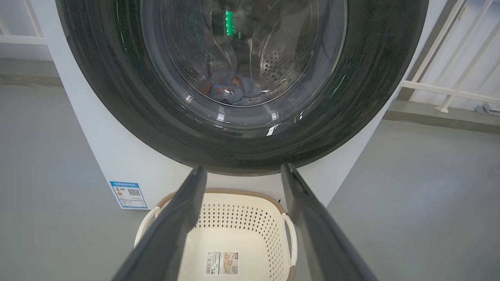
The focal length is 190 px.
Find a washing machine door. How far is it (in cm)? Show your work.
Pixel: (117, 98)
Opposite edges: (91, 88), (395, 88)
Apparent size = 395 − 91 = 304 px
Actual size ≈ 46.9 cm
Depth = focal length × actual size ÷ apparent size = 190 × 46.9 ÷ 304 = 29.3 cm
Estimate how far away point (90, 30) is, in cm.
24.1
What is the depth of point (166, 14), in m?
0.279
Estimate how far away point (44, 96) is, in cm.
85.5
